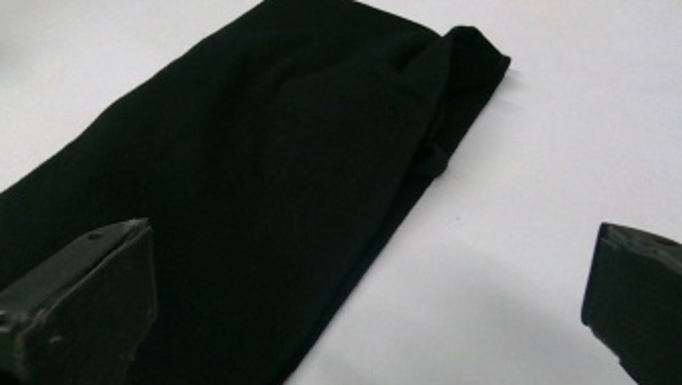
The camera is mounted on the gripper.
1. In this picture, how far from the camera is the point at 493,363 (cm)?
Around 16.3 cm.
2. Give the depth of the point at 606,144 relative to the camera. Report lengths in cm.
Around 22.8 cm.
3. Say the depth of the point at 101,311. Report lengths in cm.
Around 6.7 cm.
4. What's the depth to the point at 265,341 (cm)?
Around 17.4 cm.
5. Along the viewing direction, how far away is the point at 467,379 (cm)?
Around 16.0 cm.
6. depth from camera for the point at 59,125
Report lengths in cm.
Around 28.9 cm.
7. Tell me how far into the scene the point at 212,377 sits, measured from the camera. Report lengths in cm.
Around 16.6 cm.
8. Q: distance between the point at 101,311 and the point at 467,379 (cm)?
Around 13.5 cm.
